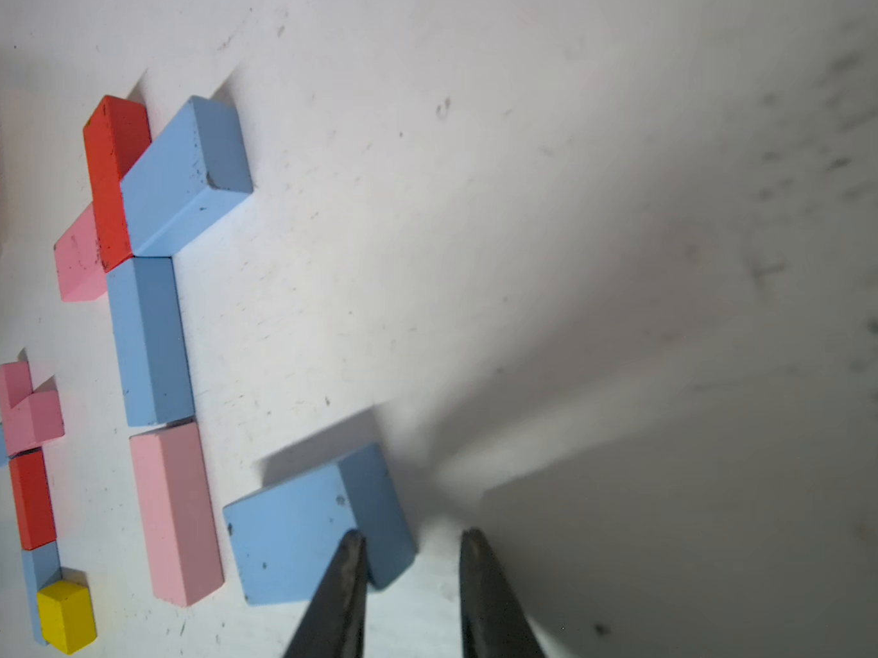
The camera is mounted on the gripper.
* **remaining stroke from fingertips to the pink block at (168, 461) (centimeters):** 6
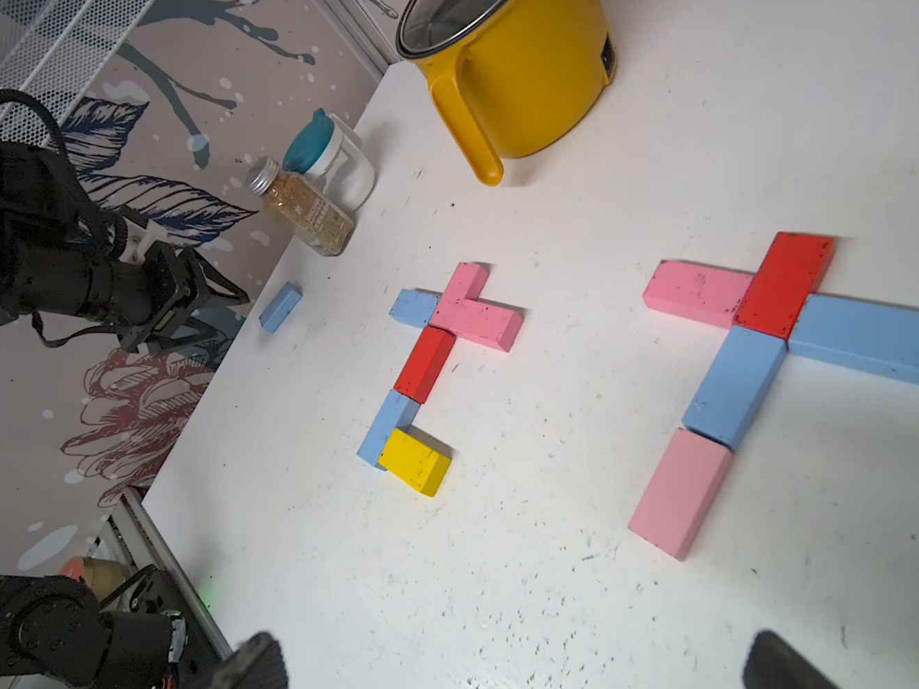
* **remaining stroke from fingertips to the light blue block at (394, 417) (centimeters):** 28
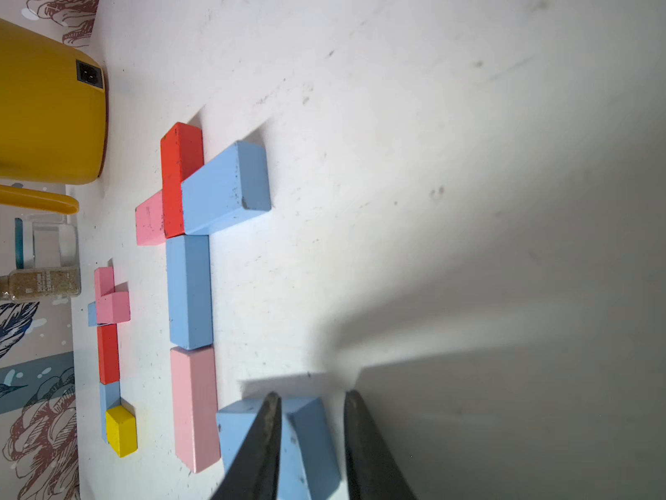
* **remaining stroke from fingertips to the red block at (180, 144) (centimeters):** 11
